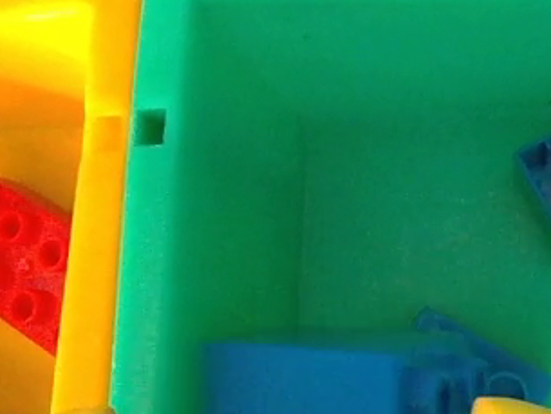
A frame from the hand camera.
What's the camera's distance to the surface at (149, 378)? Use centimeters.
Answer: 11.7 cm.
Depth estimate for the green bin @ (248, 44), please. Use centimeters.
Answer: 14.3 cm.
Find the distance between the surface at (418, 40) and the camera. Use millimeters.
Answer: 137 mm.
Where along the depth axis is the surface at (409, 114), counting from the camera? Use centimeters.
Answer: 18.0 cm.
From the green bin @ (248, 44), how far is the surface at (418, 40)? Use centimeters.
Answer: 3.4 cm.
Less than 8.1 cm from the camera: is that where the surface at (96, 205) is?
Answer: Nope.
